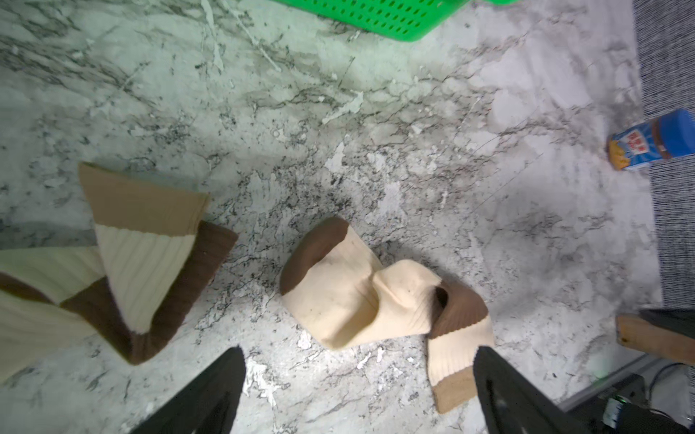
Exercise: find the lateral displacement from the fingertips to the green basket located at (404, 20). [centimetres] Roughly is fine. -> right 4 cm
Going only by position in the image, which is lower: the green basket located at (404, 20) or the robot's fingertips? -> the robot's fingertips
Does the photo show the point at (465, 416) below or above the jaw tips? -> below
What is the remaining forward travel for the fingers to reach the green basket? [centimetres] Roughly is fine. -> 18 cm
